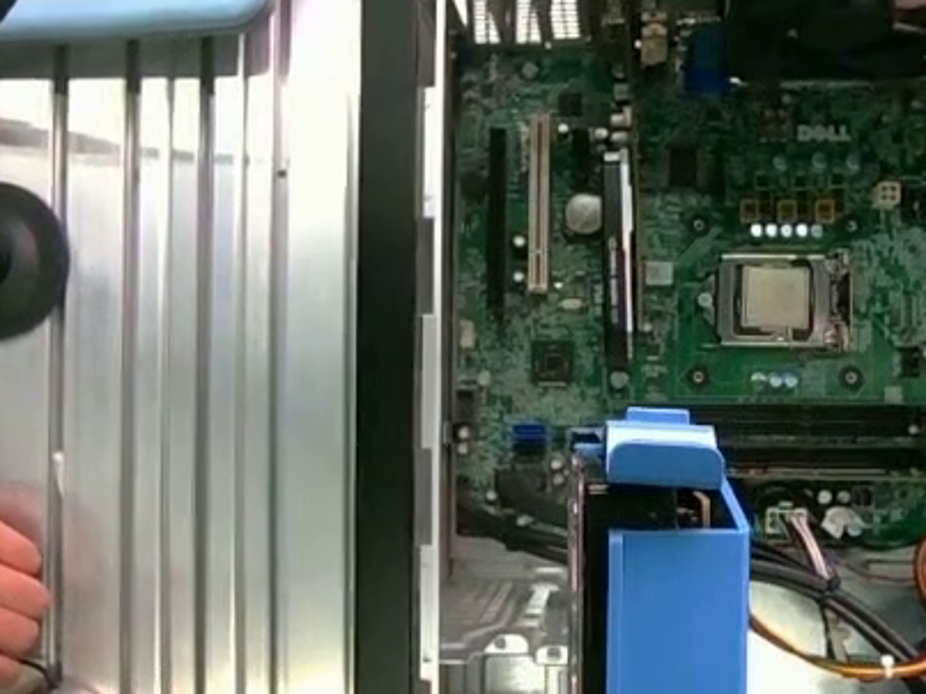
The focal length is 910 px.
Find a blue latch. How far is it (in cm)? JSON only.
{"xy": [674, 577], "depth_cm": 12.5}
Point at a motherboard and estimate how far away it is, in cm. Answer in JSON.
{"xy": [727, 253], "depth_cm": 44.4}
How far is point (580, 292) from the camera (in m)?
0.45
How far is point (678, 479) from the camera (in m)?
0.13
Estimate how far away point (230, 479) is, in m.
0.47
